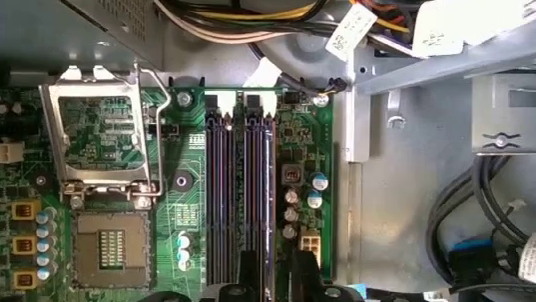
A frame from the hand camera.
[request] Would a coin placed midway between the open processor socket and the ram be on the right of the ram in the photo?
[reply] no
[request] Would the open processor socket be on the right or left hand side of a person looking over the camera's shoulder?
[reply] left
